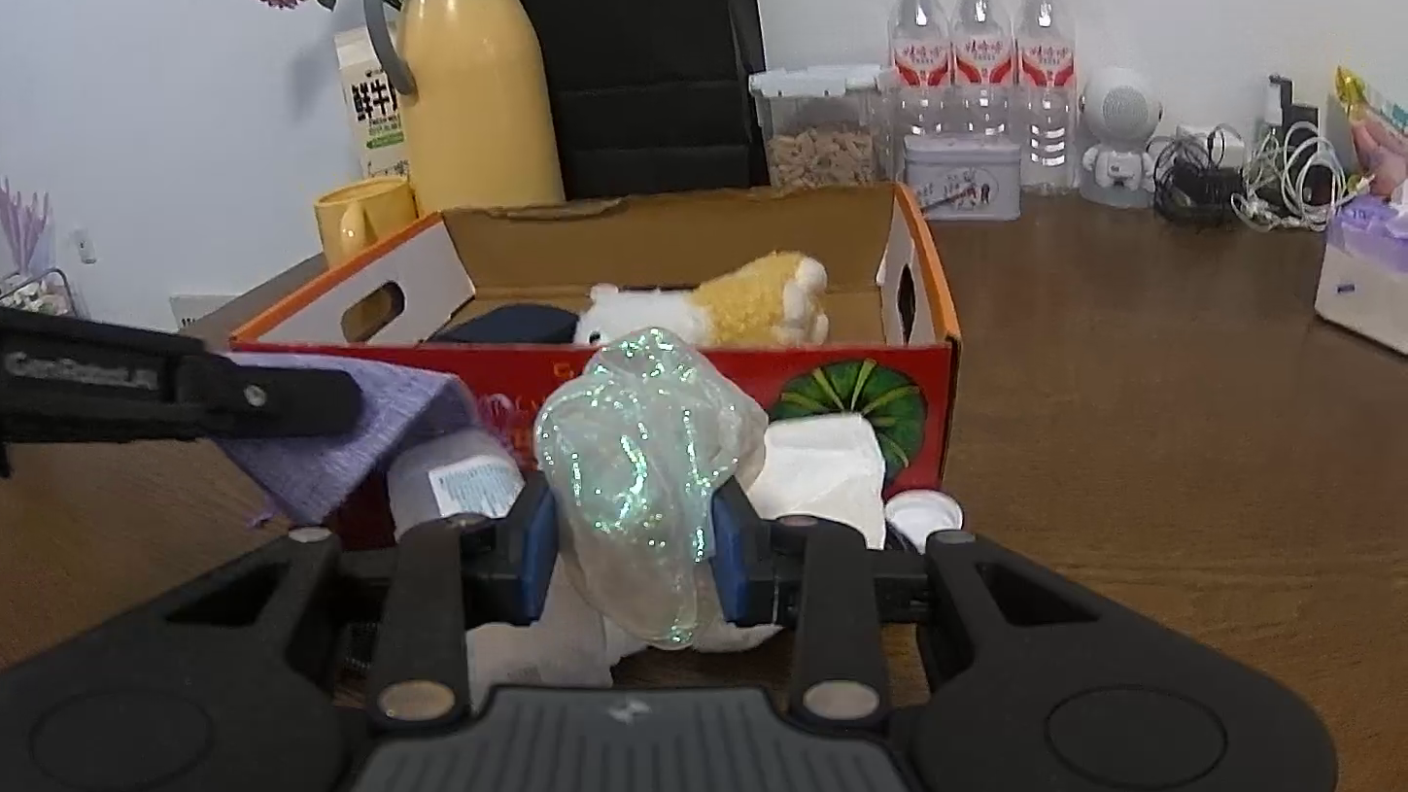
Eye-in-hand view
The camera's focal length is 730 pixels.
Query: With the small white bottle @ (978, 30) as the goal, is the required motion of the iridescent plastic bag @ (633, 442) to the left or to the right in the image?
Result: right
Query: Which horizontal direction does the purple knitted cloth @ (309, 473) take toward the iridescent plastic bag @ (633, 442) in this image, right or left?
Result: right
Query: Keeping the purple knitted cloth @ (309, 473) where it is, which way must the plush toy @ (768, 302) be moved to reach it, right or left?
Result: left
